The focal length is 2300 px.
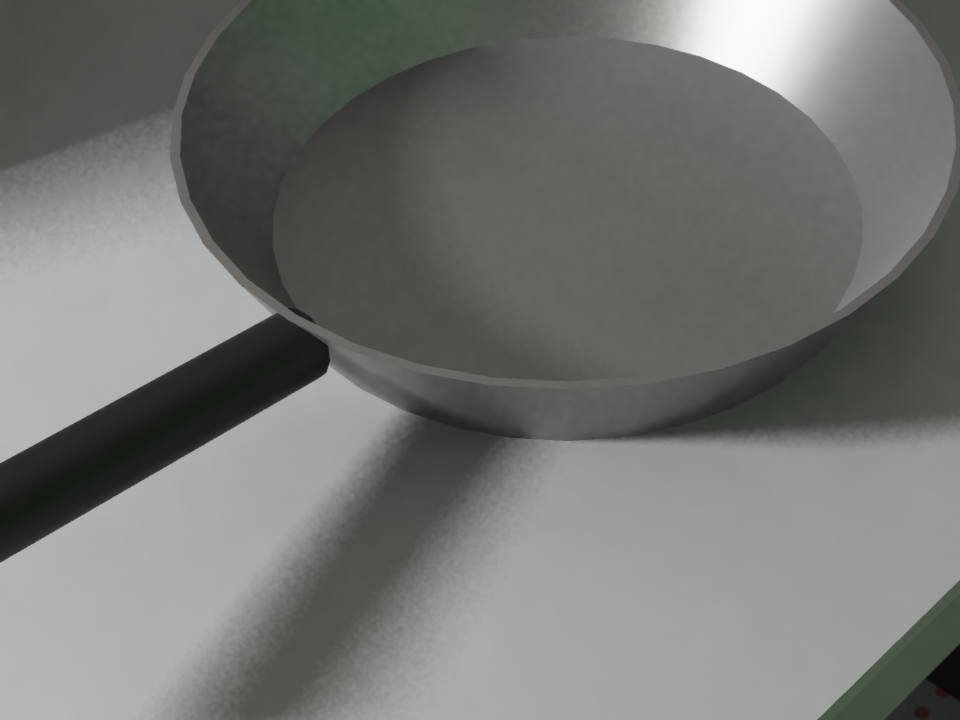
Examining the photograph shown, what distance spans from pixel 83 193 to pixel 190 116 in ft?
0.20

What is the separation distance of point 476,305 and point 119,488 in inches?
5.82

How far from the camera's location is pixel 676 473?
64.9 cm

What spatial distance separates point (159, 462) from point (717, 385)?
15.4 cm

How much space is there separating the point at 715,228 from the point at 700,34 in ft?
0.31

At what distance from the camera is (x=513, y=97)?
30.24 inches

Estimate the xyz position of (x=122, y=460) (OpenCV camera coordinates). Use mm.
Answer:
(-91, 26, 587)

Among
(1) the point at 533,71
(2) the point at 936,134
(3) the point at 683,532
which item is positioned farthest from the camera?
(1) the point at 533,71

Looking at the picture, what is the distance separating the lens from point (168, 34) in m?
0.81

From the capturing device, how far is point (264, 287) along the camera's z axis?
0.67 m

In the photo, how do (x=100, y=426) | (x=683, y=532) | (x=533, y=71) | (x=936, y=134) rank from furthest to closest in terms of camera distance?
(x=533, y=71)
(x=936, y=134)
(x=683, y=532)
(x=100, y=426)

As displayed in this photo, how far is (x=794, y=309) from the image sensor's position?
2.263 ft

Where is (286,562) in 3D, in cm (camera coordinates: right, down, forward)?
(-5.3, 5.6, 63.0)

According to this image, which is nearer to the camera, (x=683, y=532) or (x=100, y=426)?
(x=100, y=426)

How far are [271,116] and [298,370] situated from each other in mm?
141

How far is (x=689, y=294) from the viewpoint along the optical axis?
0.70 m

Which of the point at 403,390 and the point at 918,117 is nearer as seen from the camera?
the point at 403,390

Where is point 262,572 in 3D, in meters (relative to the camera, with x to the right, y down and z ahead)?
(-0.059, 0.058, 0.627)

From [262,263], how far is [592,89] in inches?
5.51

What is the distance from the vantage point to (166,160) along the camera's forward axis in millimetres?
757

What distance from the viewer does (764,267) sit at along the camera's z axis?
704 millimetres

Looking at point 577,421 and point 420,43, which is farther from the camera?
point 420,43

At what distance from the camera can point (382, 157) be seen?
29.43 inches
